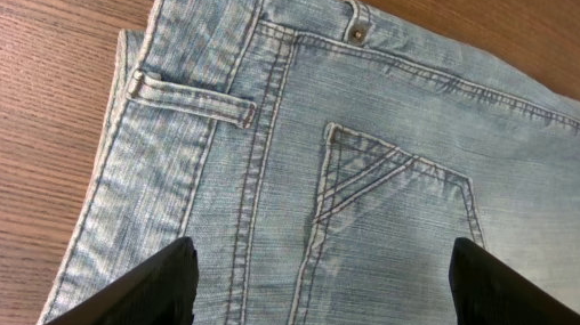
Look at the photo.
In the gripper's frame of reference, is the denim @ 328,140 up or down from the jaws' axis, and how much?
Down by 2.8 centimetres.
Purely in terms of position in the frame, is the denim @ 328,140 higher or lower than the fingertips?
Higher.
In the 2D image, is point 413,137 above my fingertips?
Yes.
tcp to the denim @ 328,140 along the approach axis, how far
11.3 centimetres.
